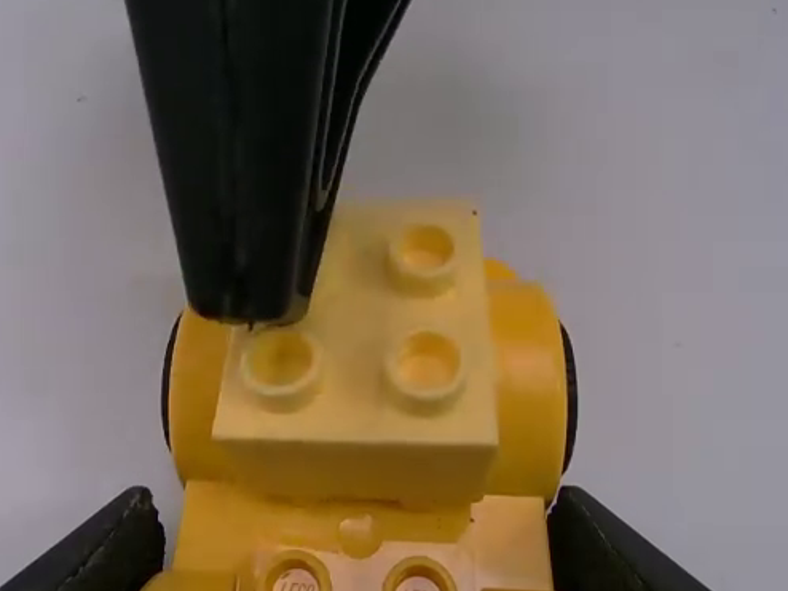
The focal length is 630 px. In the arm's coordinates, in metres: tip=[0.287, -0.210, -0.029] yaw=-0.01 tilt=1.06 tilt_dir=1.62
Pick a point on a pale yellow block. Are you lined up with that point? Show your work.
Pale yellow block: at (354, 444)
Going straight down, the gripper lands at: (347, 524)
Error right in the image: about 0.004 m
Error up in the image: about 0.002 m
Image right, in the arm's axes = (cos(yaw), sin(yaw)) = (cos(-0.01), sin(-0.01)) = (1.000, -0.010)
Image up, in the arm's axes = (-sin(yaw), cos(yaw)) = (0.010, 1.000)
Move = error right * image right + error up * image up = 0.004 * (1.000, -0.010) + 0.002 * (0.010, 1.000) = (0.004, 0.002) m
Target = tip + move = (0.287, -0.210) + (0.004, 0.002) = (0.291, -0.208) m
Distance to move = sqrt(0.004^2 + 0.002^2) = 0.004 m
Lined up (within 0.02 m)? 0.004 < 0.02, so yes
